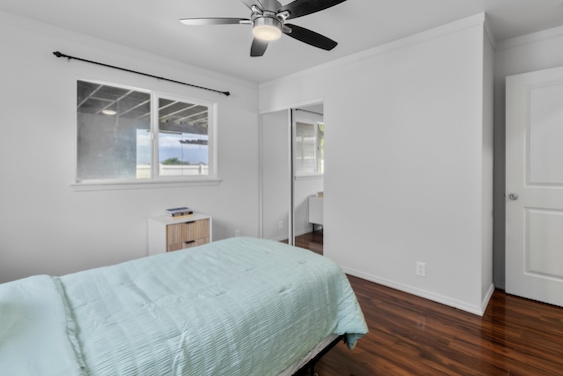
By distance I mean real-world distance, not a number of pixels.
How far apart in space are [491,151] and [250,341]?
2783mm

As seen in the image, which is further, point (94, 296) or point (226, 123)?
point (226, 123)

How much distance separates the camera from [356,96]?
310 cm

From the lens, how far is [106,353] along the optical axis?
92cm

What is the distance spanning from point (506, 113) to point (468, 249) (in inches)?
54.4

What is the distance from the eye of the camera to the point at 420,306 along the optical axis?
254 cm

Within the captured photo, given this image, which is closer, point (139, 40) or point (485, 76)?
point (485, 76)

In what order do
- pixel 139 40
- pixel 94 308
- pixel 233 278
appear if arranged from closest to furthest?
pixel 94 308
pixel 233 278
pixel 139 40

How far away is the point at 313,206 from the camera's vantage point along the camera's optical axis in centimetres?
502

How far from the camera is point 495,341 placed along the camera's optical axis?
2.01 meters

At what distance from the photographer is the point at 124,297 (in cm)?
133

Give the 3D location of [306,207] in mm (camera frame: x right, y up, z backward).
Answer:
(455, -340, -5122)

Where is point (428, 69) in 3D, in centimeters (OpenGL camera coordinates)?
(135, 110, -259)

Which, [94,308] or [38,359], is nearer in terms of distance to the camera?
[38,359]

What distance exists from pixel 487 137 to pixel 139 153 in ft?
11.5

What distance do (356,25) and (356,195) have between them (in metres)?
1.68

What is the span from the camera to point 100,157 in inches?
116

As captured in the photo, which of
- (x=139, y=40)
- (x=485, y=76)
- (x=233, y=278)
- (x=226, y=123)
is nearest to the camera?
(x=233, y=278)

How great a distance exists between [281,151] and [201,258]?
3.06 meters

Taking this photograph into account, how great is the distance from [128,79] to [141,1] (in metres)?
1.06

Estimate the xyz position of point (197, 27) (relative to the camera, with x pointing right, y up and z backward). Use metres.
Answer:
(-0.76, 1.45, -2.53)

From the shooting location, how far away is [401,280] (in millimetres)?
2853

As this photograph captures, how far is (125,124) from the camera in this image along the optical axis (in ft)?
10.1
